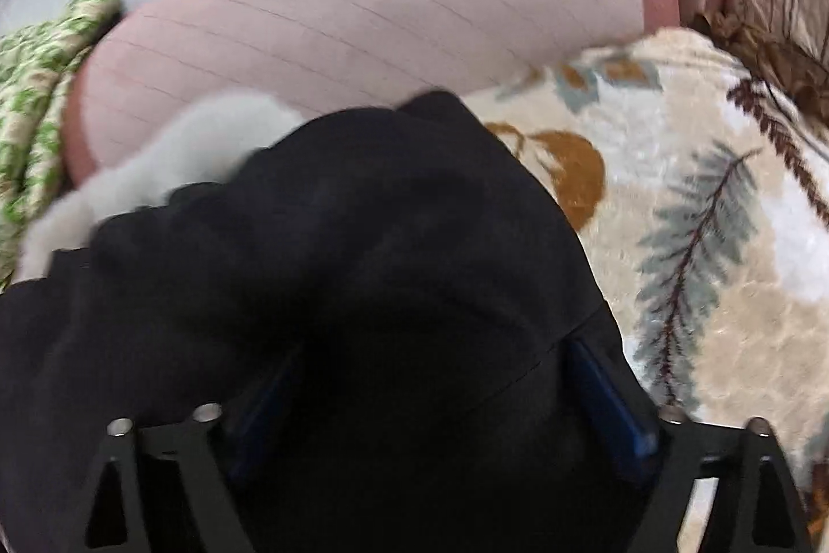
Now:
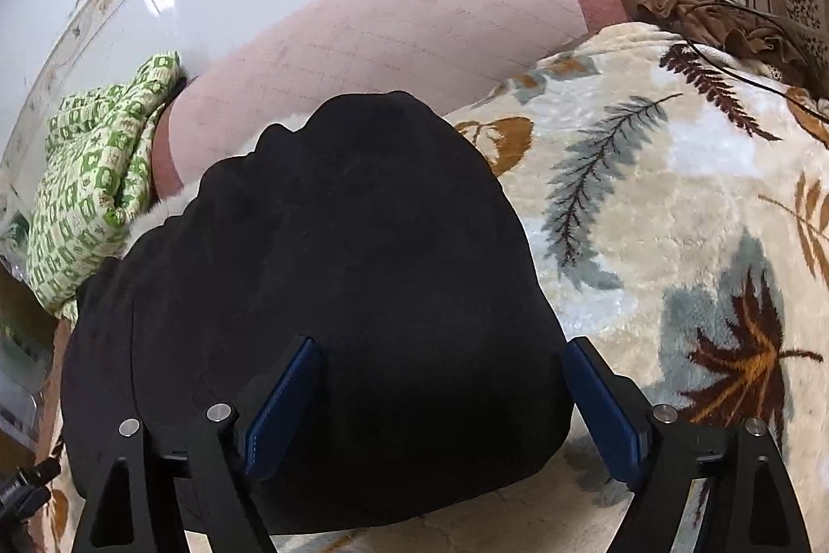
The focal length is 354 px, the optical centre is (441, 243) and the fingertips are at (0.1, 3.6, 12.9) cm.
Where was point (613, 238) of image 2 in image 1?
[717, 381]
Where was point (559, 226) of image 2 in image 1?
[657, 355]
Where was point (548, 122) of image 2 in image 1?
[617, 154]
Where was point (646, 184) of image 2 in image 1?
[754, 301]
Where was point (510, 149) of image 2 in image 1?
[573, 192]
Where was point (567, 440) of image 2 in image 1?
out of view
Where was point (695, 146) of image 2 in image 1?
[788, 241]
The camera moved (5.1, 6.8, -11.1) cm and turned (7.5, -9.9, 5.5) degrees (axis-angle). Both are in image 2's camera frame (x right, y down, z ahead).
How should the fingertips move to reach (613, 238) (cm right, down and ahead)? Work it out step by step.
Same point in image 1: (717, 381)
Lens distortion: too large to triangulate
Depth by eye ~ 19.8 cm
Right of the camera ~ 10.5 cm
Down from the camera ~ -0.3 cm
From the fingertips = (right, down, depth) - fingertips = (10.5, -0.3, 19.8) - (0.1, 3.6, 12.9) = (10.4, -3.9, 6.9) cm
Between the fingers? no
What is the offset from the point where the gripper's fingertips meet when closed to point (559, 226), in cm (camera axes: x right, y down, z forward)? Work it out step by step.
Same point in image 1: (657, 355)
Lens distortion: too large to triangulate
Depth by eye ~ 22.3 cm
Right of the camera ~ 7.7 cm
Down from the camera ~ -1.1 cm
From the fingertips = (right, down, depth) - fingertips = (7.7, -1.1, 22.3) - (0.1, 3.6, 12.9) = (7.6, -4.7, 9.4) cm
Between the fingers? no
